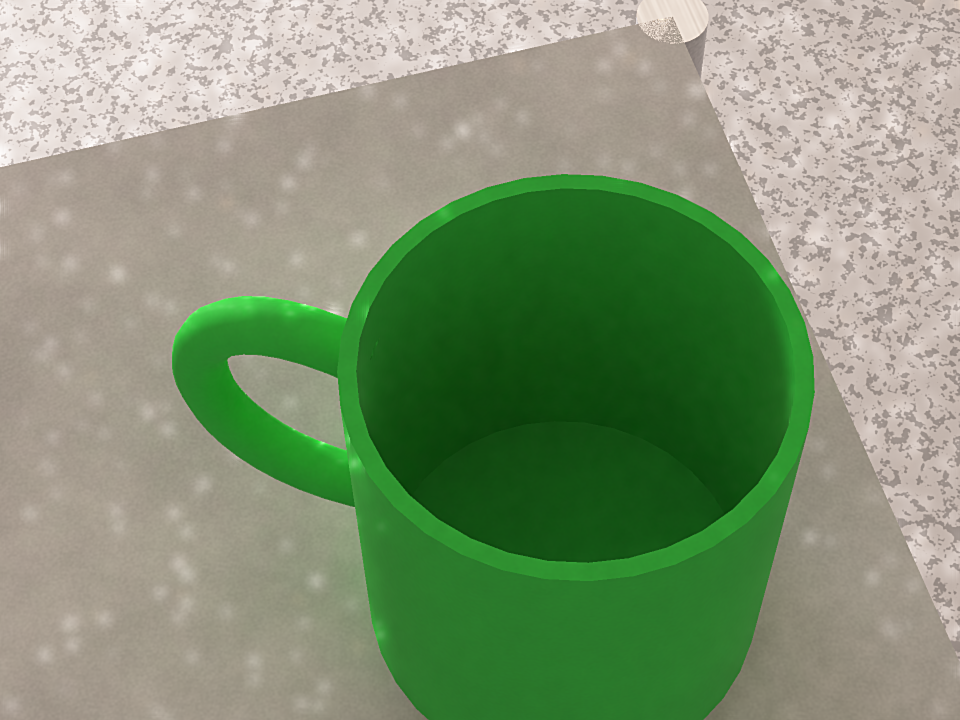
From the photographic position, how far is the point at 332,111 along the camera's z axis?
436mm

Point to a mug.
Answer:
[544, 443]

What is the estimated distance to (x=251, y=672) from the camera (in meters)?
0.365

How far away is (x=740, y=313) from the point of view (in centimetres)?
32.6

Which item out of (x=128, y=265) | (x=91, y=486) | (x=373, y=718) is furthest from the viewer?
(x=128, y=265)

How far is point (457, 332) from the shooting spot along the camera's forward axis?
348 mm

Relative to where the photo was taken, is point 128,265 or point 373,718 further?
point 128,265

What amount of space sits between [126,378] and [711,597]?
149mm

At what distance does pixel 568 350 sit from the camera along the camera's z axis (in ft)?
1.198

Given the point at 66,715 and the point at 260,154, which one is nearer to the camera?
the point at 66,715

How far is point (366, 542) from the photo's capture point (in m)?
0.325

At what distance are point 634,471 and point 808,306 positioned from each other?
0.817 m

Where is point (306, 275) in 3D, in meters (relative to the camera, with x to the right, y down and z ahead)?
(-0.037, -0.018, 0.412)

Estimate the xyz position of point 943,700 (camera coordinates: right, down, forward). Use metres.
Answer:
(0.087, 0.064, 0.360)

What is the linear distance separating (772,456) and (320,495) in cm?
8.8

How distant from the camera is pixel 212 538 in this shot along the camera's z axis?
0.380m

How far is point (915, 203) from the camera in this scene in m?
1.219

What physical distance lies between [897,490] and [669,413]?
30.31 inches
